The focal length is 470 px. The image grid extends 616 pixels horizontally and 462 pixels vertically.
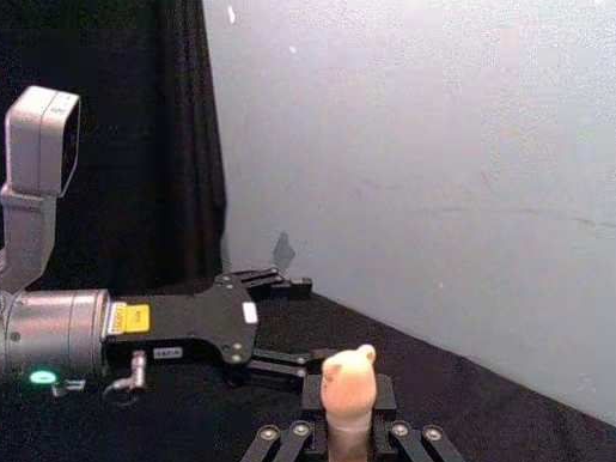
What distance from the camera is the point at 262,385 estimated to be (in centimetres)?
30.1

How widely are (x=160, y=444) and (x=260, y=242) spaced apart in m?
0.493

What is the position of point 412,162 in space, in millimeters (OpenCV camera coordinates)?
(122, -80, 548)

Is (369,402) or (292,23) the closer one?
(369,402)

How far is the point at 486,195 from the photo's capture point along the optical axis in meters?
0.476

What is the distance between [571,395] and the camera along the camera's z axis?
0.433 meters

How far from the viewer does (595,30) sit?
373 millimetres

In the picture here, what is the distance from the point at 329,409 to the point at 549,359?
392 millimetres

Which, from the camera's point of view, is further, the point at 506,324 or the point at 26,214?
the point at 506,324

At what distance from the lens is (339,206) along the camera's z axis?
66.6 centimetres

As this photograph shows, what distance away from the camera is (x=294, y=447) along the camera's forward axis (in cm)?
12.2

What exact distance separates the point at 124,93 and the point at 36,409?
597mm

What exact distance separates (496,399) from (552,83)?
0.970ft

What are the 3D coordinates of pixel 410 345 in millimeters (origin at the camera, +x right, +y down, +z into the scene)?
(123, 136, 555)

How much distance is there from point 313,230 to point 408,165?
21.6 cm

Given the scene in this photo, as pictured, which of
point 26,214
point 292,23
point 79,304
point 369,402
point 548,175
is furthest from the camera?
point 292,23

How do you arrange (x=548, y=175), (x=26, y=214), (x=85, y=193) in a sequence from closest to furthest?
(x=26, y=214) → (x=548, y=175) → (x=85, y=193)

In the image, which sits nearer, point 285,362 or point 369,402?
point 369,402

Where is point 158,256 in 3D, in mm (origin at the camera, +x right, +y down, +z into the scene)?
(-301, 52, 959)

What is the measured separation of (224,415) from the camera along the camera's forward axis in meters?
0.434

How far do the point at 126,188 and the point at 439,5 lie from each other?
2.148ft

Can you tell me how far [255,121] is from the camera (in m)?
0.810

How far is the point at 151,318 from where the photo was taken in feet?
1.020
